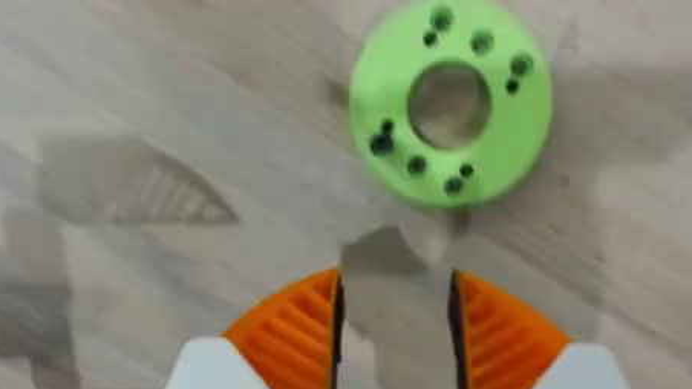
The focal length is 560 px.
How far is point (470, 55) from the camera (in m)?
0.239
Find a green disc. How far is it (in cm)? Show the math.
Pixel: (455, 31)
Edges: (349, 104), (551, 104)
Span in the image = 551 - 349 = 202 px
True span ≈ 8.9 cm
Distance = focal length * true span / span in the image = 560 * 8.9 / 202 = 24.7 cm
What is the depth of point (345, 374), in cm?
30.4
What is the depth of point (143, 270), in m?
0.299
